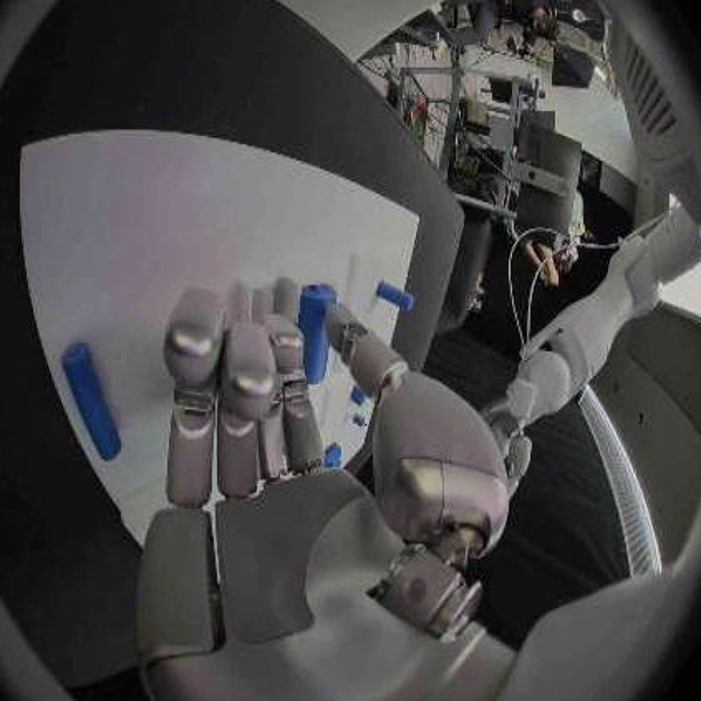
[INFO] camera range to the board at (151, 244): 7.1 cm
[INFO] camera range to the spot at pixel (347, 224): 17.9 cm
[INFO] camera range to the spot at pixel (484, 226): 114.6 cm
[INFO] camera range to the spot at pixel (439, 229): 41.1 cm
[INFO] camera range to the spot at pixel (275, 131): 10.3 cm
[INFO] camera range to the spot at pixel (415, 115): 109.1 cm
